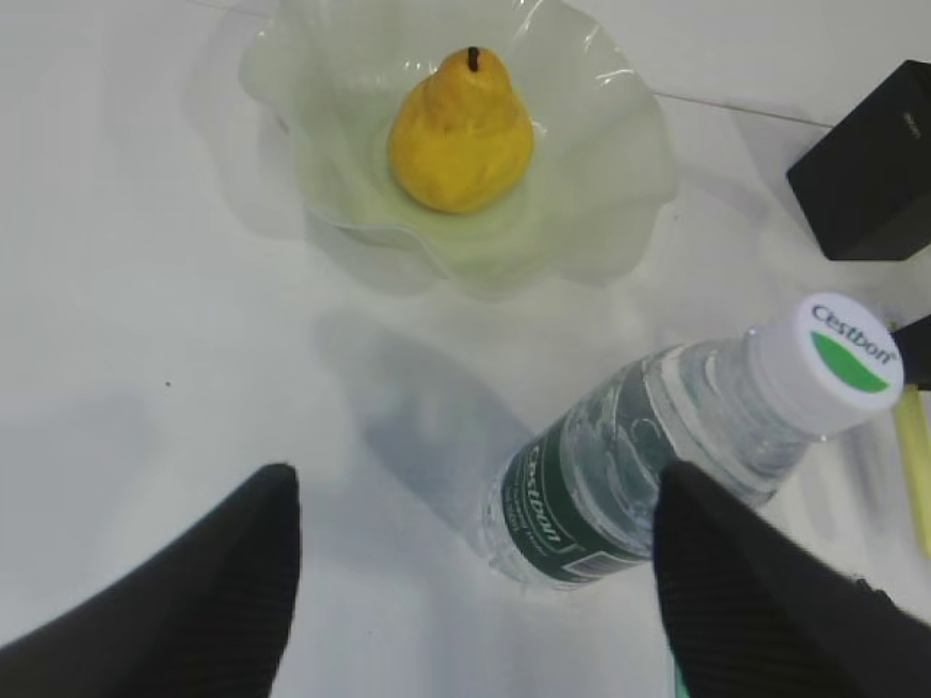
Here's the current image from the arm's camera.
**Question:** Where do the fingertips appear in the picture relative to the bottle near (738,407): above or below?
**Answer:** below

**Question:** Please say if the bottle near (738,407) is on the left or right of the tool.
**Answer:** right

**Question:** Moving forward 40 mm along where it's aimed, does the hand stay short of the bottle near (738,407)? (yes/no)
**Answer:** yes

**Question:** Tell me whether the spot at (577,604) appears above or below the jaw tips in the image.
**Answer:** below

